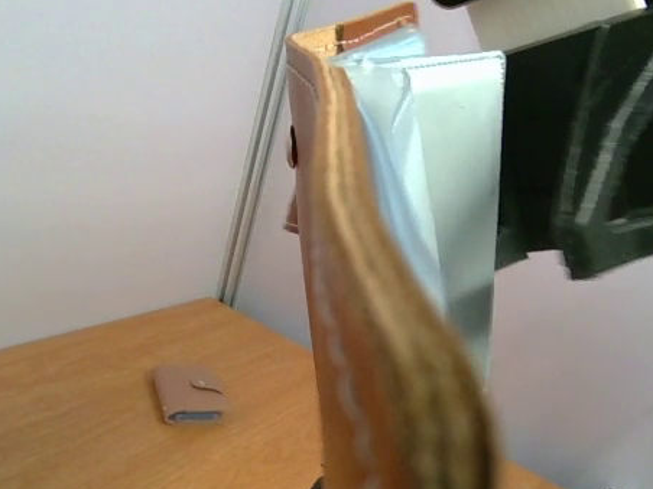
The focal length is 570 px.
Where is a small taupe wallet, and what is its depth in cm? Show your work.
Position in the image: (188, 390)
Opposite edges: (157, 395), (221, 390)
Size in the image = √((221 − 157)² + (395 − 390)²) = 64 px
Physical size ≈ 7.9 cm
Depth = focal length × physical size / size in the image = 570 × 7.9 / 64 = 70.4 cm
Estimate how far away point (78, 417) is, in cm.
63.9
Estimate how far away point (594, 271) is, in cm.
11.9
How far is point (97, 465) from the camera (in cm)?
58.1
